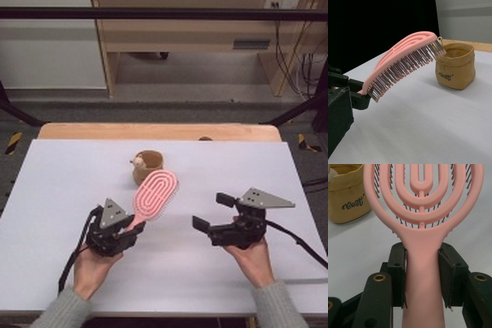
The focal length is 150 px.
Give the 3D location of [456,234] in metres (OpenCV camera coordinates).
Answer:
(0.073, -0.018, 0.235)

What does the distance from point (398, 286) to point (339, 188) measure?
7.10 inches

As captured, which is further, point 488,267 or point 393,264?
point 488,267

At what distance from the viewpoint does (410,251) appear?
3.23 inches

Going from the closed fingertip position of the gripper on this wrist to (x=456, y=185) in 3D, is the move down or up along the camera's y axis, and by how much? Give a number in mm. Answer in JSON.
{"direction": "up", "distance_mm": 40}

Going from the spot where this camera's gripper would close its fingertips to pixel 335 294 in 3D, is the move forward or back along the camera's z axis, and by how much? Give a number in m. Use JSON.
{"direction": "forward", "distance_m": 0.058}

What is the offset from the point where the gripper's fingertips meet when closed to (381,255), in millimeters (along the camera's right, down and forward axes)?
(-47, 5, 93)

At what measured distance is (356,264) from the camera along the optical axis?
0.643 feet

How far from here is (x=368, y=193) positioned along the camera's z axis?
0.273 ft

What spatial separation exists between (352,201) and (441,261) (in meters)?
0.185

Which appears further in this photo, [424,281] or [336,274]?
[336,274]

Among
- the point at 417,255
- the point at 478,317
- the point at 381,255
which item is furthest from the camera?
the point at 381,255

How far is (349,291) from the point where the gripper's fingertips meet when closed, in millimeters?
109

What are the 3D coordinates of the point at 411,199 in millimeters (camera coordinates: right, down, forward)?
(1, -26, 83)

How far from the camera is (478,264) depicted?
0.204 m

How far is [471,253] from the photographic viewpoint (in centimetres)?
21.5

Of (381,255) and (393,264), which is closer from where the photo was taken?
(393,264)

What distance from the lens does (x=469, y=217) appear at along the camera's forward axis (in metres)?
0.261

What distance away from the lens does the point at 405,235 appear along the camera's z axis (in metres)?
0.082

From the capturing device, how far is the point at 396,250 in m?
0.084

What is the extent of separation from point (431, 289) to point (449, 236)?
6.58 inches

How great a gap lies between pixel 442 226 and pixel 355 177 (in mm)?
169

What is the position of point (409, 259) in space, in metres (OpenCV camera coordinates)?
(0.000, 0.007, 0.082)

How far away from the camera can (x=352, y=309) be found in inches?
2.41

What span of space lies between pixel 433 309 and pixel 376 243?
0.523 ft

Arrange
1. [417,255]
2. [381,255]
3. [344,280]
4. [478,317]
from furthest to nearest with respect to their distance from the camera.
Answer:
[381,255]
[344,280]
[417,255]
[478,317]
